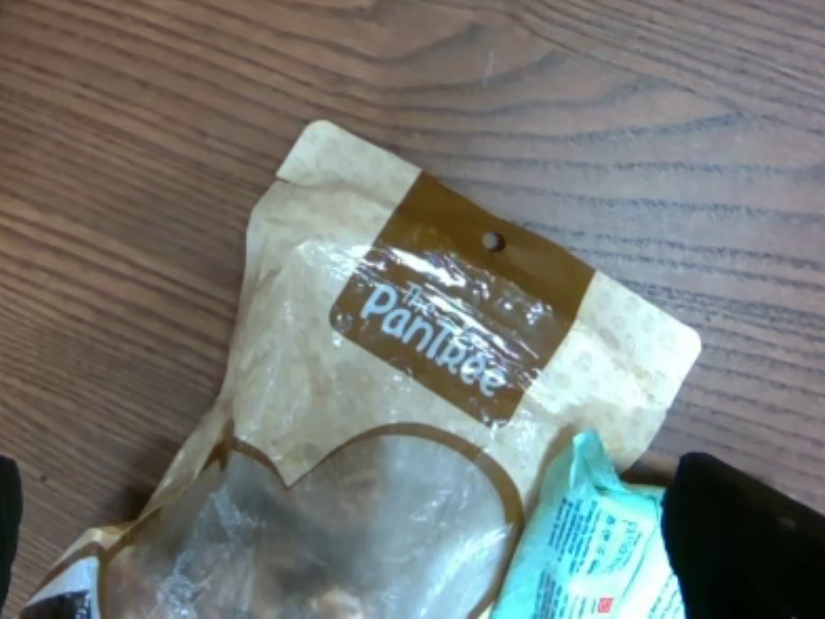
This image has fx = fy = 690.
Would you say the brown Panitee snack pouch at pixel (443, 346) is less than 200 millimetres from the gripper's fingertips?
Yes
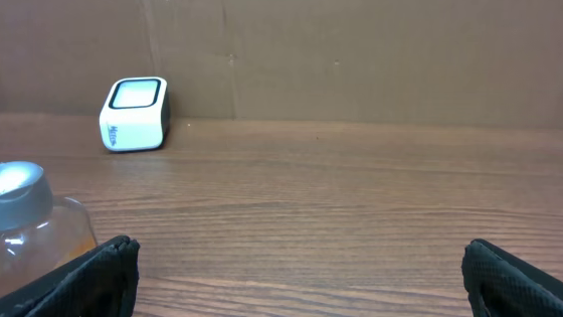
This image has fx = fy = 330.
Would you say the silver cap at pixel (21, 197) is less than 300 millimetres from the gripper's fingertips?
Yes
